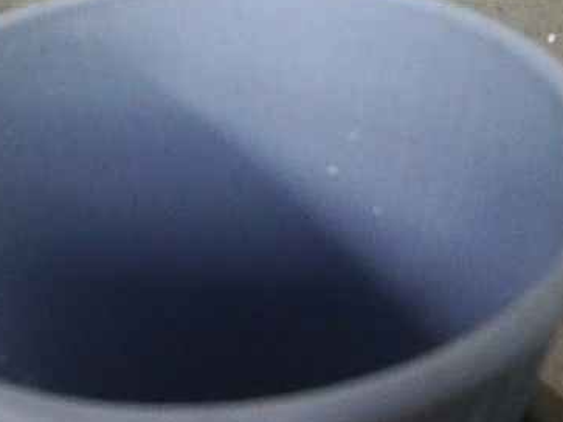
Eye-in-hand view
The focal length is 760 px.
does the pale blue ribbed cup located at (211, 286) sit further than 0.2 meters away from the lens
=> No
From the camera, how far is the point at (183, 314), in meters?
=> 0.14 meters
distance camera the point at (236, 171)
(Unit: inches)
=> 5 inches
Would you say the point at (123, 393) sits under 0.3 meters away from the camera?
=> Yes
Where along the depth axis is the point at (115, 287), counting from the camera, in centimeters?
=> 13 centimeters
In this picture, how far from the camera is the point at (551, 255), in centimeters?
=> 9 centimeters
